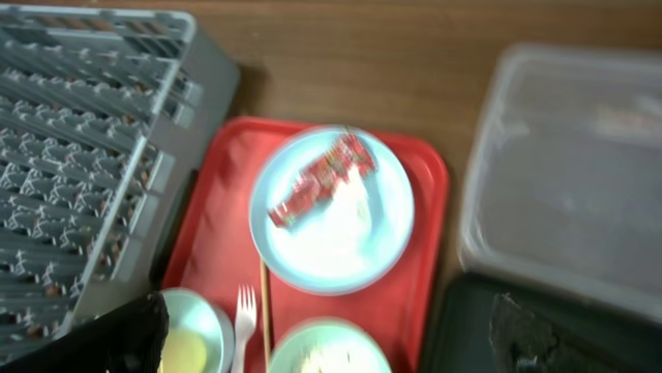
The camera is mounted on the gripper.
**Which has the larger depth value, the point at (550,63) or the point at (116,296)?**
the point at (116,296)

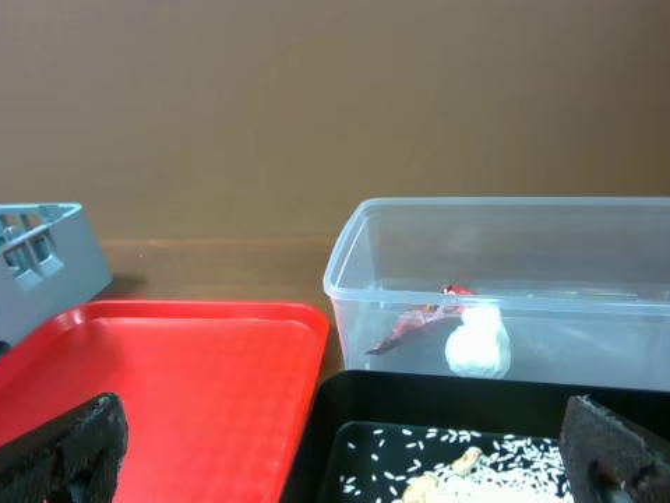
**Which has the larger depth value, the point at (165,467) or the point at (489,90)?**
the point at (489,90)

